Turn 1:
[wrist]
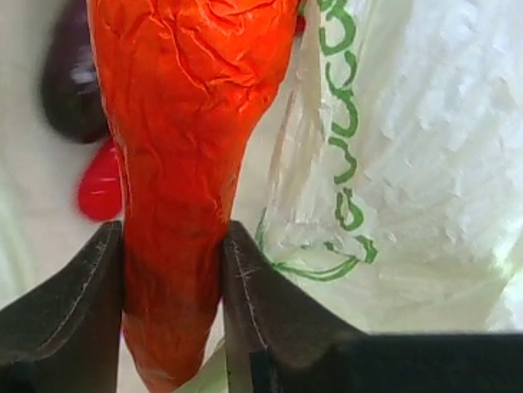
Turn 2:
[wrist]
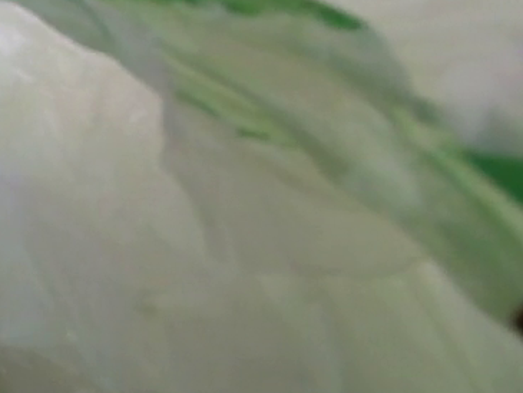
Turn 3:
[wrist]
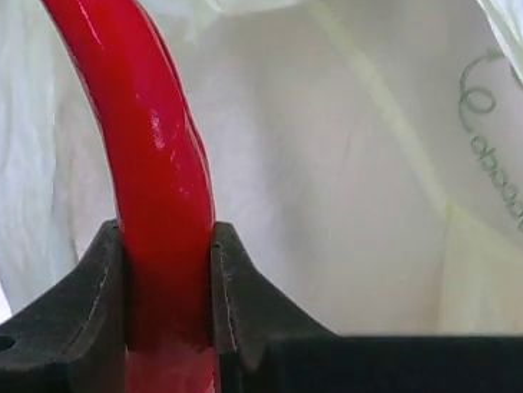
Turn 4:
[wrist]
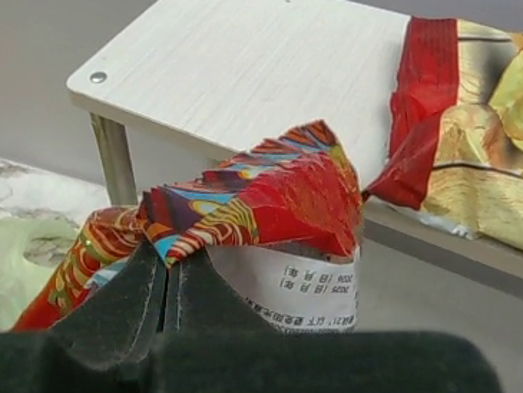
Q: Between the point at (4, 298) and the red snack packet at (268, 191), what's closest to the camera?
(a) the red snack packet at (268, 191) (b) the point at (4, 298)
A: (a) the red snack packet at (268, 191)
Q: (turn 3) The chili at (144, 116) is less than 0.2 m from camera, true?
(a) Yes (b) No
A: (a) Yes
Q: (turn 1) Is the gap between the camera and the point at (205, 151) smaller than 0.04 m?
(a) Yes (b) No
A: (b) No
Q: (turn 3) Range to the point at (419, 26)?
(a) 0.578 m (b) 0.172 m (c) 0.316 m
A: (c) 0.316 m
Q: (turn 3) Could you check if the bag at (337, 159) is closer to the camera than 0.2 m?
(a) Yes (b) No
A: (b) No
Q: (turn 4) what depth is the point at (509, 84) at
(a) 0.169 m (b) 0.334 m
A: (b) 0.334 m
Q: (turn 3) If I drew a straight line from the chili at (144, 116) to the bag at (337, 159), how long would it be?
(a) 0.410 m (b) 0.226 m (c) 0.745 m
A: (b) 0.226 m
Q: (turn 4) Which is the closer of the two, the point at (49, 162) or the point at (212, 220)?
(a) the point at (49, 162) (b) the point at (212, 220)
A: (b) the point at (212, 220)
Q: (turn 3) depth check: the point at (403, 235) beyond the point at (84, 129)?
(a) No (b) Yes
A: (b) Yes
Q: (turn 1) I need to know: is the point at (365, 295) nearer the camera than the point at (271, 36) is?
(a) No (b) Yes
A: (a) No
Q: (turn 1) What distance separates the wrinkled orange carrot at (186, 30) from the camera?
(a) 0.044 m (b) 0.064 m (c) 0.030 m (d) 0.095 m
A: (d) 0.095 m
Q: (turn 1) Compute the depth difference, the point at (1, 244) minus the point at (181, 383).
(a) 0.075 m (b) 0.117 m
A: (b) 0.117 m
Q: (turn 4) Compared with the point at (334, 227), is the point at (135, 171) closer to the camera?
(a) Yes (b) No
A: (b) No
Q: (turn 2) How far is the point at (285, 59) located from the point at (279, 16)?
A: 0.014 m.
